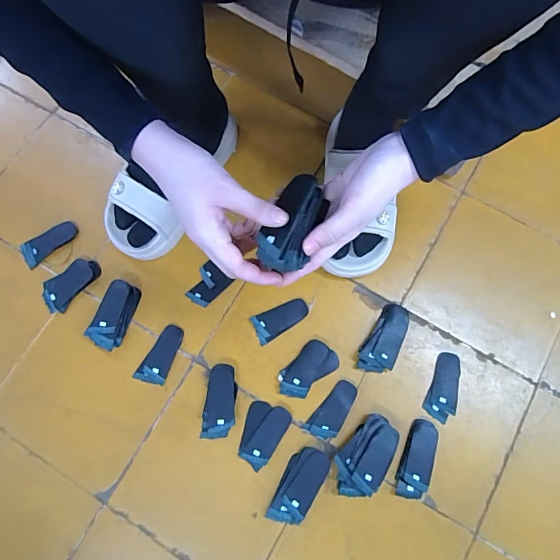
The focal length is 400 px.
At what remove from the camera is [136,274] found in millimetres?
552

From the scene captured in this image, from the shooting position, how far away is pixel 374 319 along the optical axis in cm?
54.4

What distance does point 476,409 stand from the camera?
1.684 ft

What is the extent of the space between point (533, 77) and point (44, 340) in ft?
1.959

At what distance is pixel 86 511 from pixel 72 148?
1.628 ft

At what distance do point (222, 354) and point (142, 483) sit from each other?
0.182 m

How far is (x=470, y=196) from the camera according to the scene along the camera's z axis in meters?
0.587

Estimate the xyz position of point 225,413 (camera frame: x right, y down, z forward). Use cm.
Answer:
(-6.8, 16.6, 50.1)

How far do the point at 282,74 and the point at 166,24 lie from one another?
353 mm

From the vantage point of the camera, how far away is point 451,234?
1.882ft

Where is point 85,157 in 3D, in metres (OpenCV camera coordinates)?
(-0.289, -0.182, 0.598)

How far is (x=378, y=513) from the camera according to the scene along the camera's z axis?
48.3cm

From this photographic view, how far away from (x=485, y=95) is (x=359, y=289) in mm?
305

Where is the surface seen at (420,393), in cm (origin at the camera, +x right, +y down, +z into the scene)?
(18.1, 14.7, 51.9)

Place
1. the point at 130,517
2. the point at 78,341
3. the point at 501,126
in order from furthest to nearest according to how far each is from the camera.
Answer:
the point at 78,341 → the point at 130,517 → the point at 501,126

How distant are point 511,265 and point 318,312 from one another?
0.920ft

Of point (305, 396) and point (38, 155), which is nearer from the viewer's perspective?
point (305, 396)

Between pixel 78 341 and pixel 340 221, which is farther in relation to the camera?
pixel 78 341

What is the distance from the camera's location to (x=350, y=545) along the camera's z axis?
1.560 feet

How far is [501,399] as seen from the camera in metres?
0.516

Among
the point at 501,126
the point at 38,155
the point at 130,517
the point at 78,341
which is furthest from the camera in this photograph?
the point at 38,155

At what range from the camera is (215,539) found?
478mm
